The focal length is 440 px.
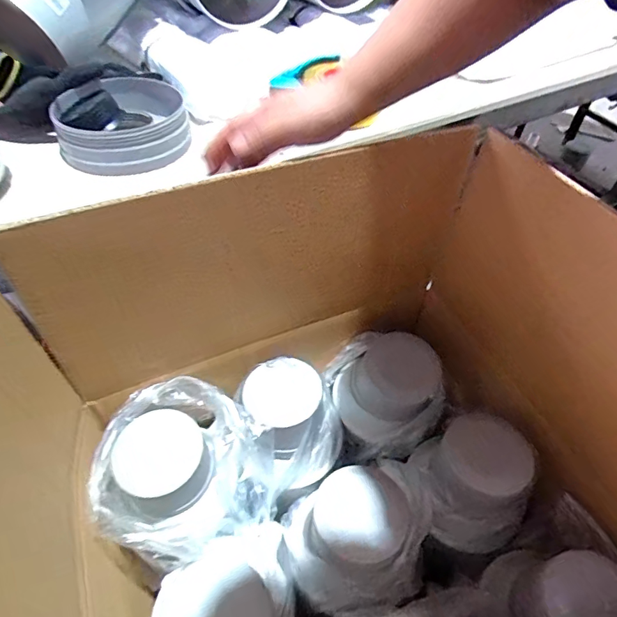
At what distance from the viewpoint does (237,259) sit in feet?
1.568

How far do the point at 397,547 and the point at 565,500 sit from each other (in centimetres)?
21.0

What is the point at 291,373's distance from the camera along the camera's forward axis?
1.817 ft

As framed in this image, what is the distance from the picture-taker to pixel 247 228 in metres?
0.452

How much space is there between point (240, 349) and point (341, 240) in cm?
19.4

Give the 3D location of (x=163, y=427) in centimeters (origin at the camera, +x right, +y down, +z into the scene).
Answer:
(-16.7, 13.7, 50.9)

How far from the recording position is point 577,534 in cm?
47.4

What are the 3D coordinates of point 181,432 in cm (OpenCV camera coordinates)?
(-14.6, 14.1, 50.7)

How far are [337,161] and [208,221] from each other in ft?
0.459

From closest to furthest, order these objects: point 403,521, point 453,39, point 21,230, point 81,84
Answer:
point 21,230 < point 453,39 < point 403,521 < point 81,84

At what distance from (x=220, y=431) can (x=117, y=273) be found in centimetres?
22.9

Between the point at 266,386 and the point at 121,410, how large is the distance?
173 mm

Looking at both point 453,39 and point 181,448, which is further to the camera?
point 181,448

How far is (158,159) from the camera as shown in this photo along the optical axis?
1.732ft

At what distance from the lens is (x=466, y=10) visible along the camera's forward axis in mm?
367

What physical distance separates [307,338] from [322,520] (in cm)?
24.8

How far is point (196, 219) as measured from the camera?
1.353ft

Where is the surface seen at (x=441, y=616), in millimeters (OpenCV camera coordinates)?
(128, 296, 426)

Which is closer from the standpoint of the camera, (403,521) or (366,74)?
(366,74)

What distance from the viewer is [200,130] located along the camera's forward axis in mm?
612

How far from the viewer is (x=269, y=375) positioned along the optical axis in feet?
1.839

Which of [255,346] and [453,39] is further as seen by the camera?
[255,346]

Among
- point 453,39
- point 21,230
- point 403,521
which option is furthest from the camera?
point 403,521
